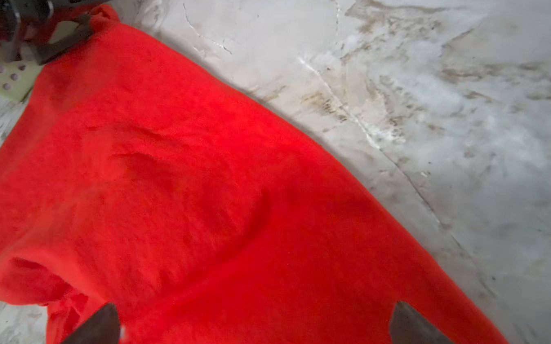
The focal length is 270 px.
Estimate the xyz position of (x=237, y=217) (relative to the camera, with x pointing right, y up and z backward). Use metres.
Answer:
(-0.024, -0.026, -0.168)

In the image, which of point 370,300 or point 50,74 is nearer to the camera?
point 370,300

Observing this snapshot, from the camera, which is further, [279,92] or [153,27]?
[153,27]

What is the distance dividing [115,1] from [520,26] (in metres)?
0.392

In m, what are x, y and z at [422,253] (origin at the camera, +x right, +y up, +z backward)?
(0.068, -0.036, -0.136)

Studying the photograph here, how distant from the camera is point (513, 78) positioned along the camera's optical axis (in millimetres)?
149

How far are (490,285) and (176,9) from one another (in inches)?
12.42

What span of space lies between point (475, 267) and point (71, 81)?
0.346 m

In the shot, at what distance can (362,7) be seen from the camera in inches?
7.60

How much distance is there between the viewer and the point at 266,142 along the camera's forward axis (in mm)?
180

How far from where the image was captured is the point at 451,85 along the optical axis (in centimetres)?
15.8

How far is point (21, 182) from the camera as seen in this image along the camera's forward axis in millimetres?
235

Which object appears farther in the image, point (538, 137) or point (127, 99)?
point (127, 99)

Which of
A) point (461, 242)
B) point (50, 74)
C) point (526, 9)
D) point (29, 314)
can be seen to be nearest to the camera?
point (461, 242)

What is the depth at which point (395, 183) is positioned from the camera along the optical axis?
0.154 meters

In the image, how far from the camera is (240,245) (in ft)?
0.541

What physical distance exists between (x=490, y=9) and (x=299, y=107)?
0.386 ft

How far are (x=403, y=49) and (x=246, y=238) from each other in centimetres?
14.5

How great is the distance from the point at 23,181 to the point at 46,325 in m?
0.118

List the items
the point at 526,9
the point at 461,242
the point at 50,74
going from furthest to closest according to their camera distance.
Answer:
the point at 50,74
the point at 526,9
the point at 461,242

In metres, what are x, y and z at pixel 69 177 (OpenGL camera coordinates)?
(-0.177, -0.004, -0.222)

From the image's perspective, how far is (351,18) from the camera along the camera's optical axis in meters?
0.194

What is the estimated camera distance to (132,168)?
0.194 meters
